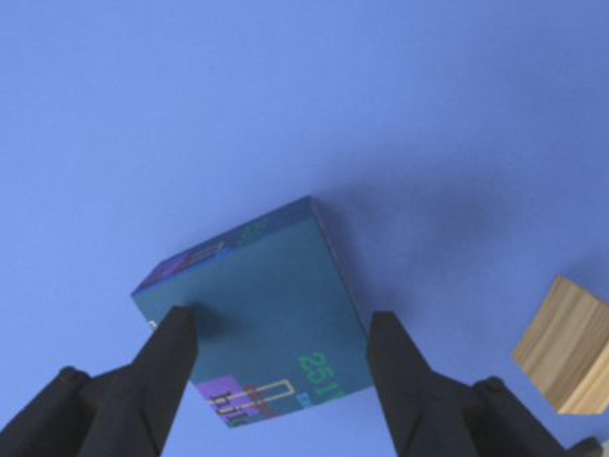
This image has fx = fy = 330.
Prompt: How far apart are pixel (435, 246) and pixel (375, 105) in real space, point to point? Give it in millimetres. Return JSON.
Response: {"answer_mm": 63}

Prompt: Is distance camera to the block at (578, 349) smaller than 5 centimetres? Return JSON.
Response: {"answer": false}

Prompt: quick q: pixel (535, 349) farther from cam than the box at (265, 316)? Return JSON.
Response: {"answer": true}

